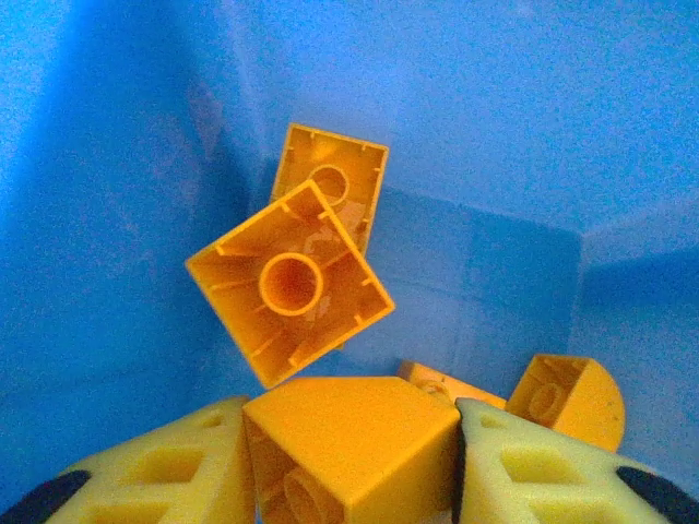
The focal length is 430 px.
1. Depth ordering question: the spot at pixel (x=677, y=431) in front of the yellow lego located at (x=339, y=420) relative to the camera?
No.
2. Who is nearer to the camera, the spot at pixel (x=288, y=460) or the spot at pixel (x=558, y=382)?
The spot at pixel (x=288, y=460).
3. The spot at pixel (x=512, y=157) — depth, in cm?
12.1 cm.
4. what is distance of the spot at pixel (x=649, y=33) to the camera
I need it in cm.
7.3 cm.
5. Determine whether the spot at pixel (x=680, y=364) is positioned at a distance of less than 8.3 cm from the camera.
No.
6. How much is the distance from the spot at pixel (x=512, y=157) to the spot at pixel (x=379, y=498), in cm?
9.6 cm.
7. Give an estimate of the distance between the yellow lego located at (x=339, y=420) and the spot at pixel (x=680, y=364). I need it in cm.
9.7 cm.
